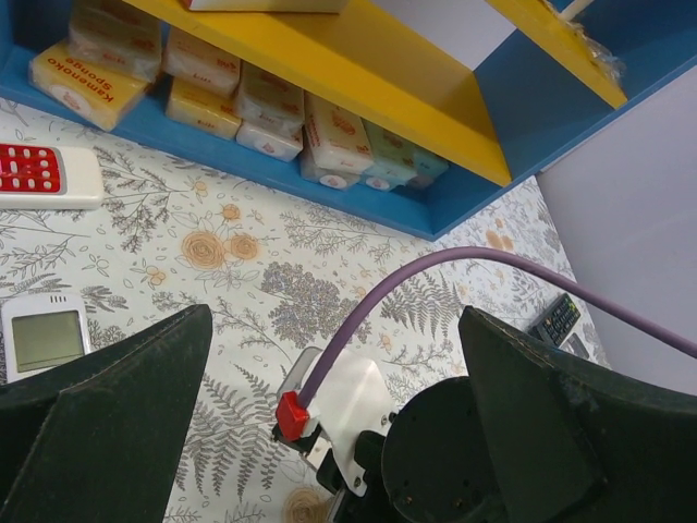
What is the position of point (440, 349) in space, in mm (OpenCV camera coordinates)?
(120, 100, 511)

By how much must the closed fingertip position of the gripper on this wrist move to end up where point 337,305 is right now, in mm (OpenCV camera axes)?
(-2, 24, 299)

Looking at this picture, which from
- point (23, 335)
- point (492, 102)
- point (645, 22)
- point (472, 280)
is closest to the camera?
point (23, 335)

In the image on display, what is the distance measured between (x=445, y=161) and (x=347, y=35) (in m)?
0.228

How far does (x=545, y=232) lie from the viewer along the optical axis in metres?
0.840

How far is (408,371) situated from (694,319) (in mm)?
562

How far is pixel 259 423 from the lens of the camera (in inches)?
13.62

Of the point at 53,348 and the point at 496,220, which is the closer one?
the point at 53,348

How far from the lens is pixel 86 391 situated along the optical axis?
3.08 inches

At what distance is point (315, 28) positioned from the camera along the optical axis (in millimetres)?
393

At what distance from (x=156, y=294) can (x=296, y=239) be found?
162mm

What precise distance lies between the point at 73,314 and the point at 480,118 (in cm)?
48.1

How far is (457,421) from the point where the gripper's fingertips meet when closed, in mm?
67

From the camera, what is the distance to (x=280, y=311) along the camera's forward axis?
1.330ft

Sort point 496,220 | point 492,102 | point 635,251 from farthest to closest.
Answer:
point 635,251
point 496,220
point 492,102

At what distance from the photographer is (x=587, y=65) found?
1.209ft

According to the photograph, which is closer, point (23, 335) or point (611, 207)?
point (23, 335)

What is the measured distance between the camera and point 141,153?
1.298ft

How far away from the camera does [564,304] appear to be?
71.2 cm

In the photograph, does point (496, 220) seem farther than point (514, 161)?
Yes

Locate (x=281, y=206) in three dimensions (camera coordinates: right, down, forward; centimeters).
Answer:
(-6.4, -6.4, 46.7)

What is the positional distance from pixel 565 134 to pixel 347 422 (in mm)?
395

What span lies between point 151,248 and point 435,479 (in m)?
0.295

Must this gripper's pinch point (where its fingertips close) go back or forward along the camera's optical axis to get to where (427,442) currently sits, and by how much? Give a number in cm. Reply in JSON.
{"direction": "forward", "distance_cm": 2.1}

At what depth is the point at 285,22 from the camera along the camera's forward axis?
14.51 inches

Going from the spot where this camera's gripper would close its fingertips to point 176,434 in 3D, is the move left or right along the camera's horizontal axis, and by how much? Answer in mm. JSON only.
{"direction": "left", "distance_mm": 45}

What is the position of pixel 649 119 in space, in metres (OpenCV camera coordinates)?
(0.599, -0.282, 0.815)
